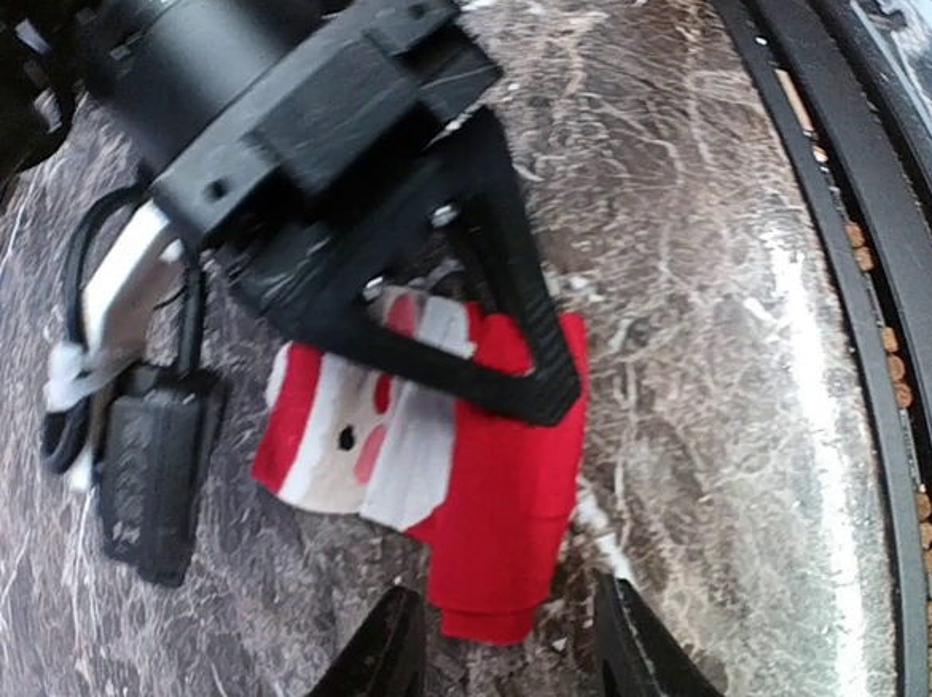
For alignment with the black edge rail at (908, 560), the direction of travel is right.
Looking down the gripper's axis, the fingertips are behind the black edge rail at (908, 560) by 0.014 meters.
